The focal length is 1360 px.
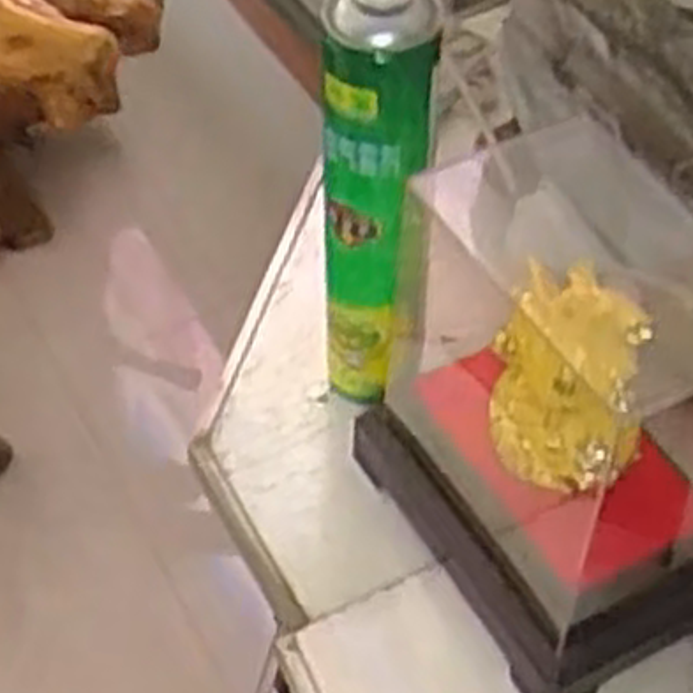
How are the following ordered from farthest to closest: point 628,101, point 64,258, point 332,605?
point 64,258
point 628,101
point 332,605

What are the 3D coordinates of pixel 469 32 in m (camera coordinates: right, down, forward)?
(0.105, -0.267, 1.154)

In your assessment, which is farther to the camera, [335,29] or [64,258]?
[64,258]

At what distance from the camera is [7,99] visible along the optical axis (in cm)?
158.2

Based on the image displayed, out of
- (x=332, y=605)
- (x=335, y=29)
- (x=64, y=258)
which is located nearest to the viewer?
(x=335, y=29)

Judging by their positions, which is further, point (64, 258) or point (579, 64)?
point (64, 258)

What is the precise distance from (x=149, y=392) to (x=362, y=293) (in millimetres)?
1213

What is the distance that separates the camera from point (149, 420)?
6.643 ft

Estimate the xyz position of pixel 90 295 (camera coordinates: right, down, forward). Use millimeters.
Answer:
(-338, -68, 1778)

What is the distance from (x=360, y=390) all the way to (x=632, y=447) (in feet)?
0.75

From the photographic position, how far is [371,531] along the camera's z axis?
854mm

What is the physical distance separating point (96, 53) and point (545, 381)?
0.39 meters

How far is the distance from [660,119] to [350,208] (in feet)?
0.75

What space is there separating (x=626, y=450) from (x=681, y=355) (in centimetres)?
10.7

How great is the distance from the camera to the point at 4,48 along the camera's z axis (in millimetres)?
897

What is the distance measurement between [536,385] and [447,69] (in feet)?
1.50

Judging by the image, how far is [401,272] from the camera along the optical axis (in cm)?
82.2

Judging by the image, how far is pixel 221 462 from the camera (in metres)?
0.89

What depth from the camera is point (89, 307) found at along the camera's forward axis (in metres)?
1.78

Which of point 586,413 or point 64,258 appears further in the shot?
point 64,258

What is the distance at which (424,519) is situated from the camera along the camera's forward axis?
0.84 metres

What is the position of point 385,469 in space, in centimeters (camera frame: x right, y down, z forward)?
(2.4, 7.8, 86.2)

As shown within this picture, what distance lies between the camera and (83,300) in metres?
1.78
